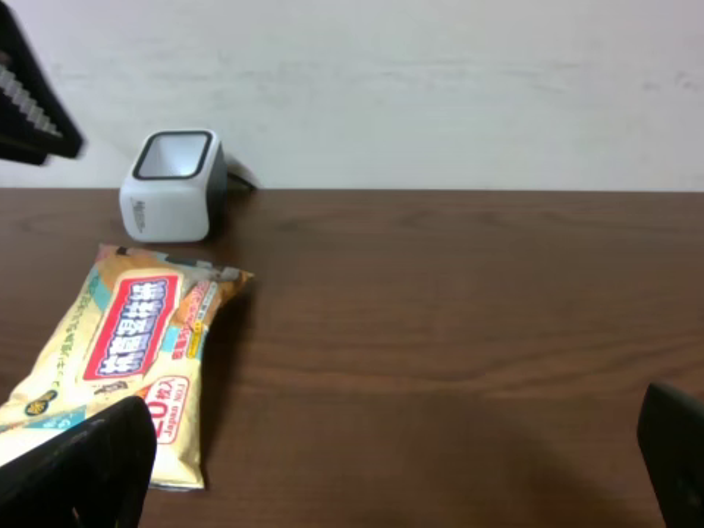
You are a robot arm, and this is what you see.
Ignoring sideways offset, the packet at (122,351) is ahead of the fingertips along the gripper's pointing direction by 7.0 in.
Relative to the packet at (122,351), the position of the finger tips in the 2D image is lower.
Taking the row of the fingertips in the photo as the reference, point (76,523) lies below it.
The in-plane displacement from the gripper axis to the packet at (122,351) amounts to 6.7 in to the left and 4.2 in down.
